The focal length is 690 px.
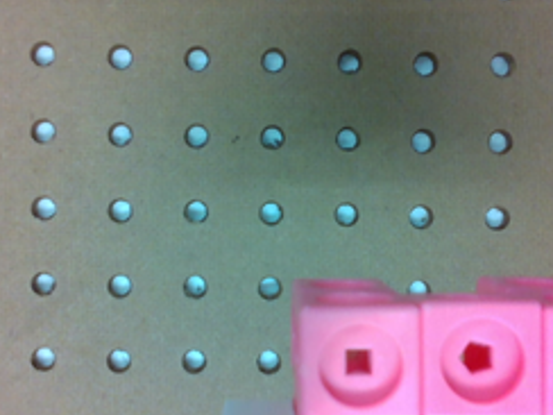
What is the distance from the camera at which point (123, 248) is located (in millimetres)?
232

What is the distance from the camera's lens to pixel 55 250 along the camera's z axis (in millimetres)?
232

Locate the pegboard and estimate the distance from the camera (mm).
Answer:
(143, 189), 232 mm

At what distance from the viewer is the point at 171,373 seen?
233 mm

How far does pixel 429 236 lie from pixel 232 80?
0.084 meters

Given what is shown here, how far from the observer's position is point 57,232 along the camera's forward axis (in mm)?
232

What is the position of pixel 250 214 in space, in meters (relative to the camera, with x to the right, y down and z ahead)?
(-0.009, 0.002, 0.232)

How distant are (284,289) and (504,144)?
0.088 m

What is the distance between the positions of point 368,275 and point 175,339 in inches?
2.68

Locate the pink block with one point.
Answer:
[472,397]

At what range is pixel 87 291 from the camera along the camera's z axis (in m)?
0.232

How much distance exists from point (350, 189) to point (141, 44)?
0.274ft

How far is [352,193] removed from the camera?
23.2 cm

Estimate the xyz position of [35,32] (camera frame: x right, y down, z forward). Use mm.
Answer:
(-79, -57, 231)

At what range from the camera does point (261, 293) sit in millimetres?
234

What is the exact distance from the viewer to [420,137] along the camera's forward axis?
23.4 cm
